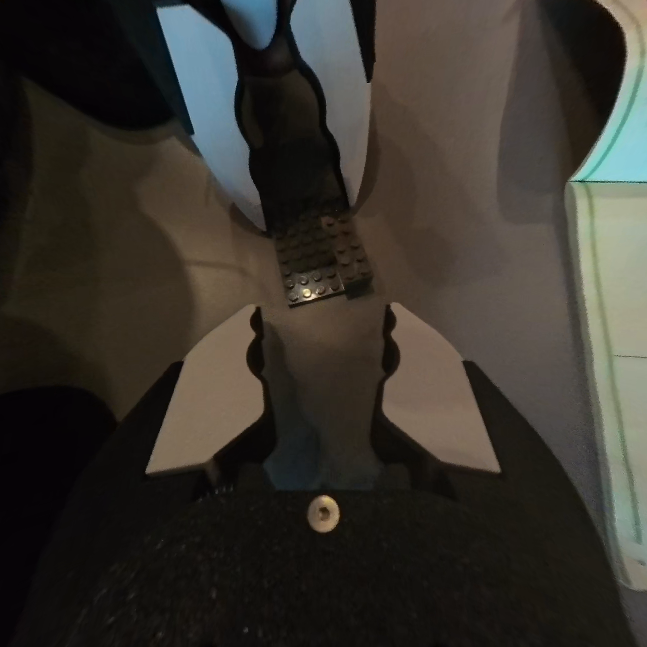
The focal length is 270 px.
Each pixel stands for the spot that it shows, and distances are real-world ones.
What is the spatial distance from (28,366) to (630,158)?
355 millimetres

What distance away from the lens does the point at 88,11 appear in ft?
0.652

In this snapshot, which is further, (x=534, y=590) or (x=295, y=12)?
(x=295, y=12)

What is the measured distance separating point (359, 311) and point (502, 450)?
0.100m

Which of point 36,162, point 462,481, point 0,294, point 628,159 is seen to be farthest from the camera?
point 36,162

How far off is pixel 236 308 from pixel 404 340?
102 millimetres

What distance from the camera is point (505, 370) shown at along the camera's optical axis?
0.141 meters

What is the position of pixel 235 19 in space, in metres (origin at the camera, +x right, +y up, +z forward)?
(-0.040, 0.139, 0.124)

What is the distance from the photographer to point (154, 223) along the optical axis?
17.6cm

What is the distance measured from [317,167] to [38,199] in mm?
193

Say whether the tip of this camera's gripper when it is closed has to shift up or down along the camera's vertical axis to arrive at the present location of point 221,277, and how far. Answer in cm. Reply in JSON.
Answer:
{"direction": "up", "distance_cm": 2.0}

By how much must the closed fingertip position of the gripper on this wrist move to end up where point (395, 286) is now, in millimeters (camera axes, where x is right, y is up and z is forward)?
(41, 12, 12)

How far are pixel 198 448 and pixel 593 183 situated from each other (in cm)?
23.2

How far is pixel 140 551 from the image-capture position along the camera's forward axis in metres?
0.045

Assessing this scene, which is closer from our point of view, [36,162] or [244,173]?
[244,173]

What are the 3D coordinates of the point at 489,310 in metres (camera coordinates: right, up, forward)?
(0.091, 0.007, 0.149)

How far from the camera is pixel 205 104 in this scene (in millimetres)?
123

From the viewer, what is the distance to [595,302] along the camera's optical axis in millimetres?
142

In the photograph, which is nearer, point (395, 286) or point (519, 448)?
point (519, 448)

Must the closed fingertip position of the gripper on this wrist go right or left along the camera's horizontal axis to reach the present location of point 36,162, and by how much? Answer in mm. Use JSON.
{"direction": "left", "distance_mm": 205}

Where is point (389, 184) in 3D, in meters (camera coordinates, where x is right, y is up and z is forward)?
(0.041, 0.087, 0.171)

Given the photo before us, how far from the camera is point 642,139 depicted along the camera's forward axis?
5.42 inches

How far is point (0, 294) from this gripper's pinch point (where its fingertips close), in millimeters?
206

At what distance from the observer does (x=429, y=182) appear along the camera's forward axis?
0.554 feet

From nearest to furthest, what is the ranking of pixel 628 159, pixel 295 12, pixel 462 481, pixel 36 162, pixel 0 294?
pixel 462 481 < pixel 295 12 < pixel 628 159 < pixel 0 294 < pixel 36 162

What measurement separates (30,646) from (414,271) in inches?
6.67

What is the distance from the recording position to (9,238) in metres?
0.180
